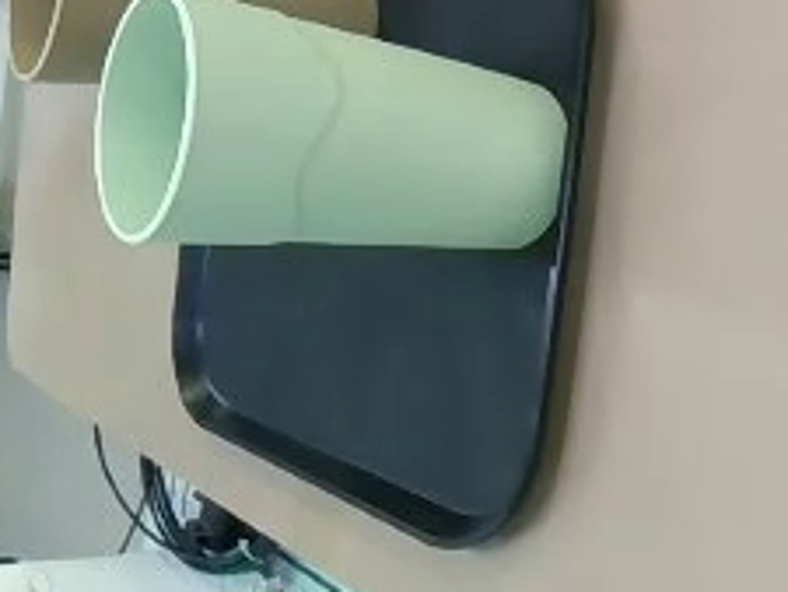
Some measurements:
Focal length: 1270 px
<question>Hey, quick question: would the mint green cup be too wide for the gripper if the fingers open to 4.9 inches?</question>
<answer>no</answer>
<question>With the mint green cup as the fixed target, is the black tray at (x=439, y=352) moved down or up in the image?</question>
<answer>up</answer>
